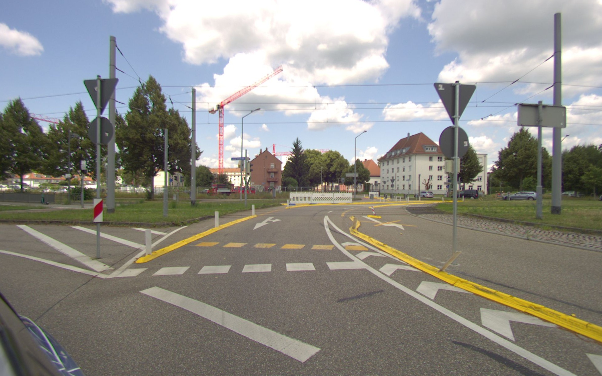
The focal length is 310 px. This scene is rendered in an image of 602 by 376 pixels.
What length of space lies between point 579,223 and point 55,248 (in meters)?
14.1

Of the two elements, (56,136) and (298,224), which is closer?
(298,224)

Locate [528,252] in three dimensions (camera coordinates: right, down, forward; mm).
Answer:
(4656, 1274, 6263)

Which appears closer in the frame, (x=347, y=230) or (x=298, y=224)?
(x=347, y=230)

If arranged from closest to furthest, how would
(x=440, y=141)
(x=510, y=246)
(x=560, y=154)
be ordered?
(x=440, y=141) → (x=510, y=246) → (x=560, y=154)

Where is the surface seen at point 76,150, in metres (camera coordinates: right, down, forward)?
(-27.92, -4.49, 39.80)

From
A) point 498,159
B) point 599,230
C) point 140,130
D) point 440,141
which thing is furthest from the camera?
point 498,159

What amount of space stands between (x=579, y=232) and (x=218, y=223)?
11.3 metres

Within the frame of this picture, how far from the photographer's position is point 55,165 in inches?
1636

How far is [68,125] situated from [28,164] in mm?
7856

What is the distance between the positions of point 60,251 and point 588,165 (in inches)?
3024

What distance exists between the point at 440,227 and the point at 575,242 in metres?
3.63

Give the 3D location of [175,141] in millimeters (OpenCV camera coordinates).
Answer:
(-13928, -5041, 35999)

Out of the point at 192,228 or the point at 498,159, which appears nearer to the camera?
the point at 192,228

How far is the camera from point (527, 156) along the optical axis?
51.2 metres

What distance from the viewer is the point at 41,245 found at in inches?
312

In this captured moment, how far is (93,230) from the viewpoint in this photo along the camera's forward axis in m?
10.8

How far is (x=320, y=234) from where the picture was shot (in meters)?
8.89

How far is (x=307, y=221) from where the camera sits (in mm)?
13024

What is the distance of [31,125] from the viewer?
43.6 metres

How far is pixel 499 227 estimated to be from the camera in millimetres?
9313

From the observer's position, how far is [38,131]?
42.5 metres

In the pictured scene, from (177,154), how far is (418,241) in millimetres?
35325
